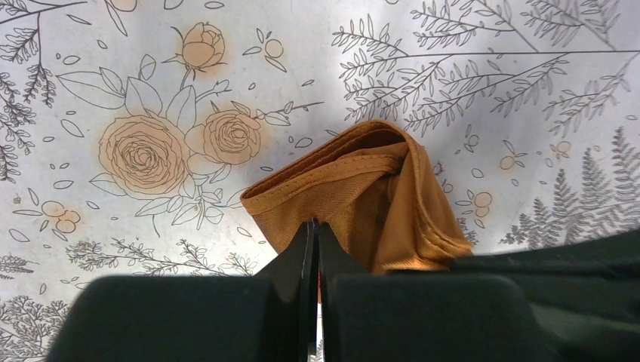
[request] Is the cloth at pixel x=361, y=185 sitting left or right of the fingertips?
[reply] right
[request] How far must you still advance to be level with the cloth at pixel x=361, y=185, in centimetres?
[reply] 1.0cm
